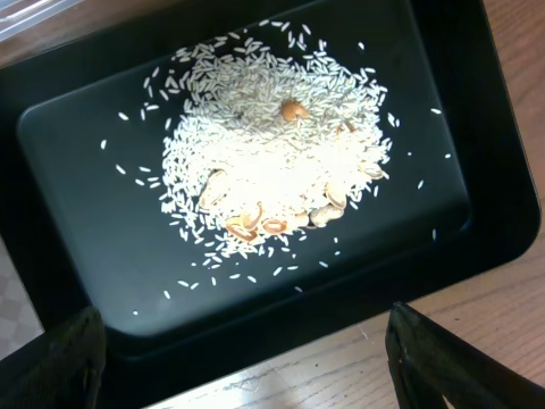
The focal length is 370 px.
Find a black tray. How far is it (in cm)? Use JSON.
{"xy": [35, 109], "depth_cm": 21.3}
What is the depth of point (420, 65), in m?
0.226
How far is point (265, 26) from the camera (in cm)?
21.7
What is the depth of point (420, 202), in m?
0.235
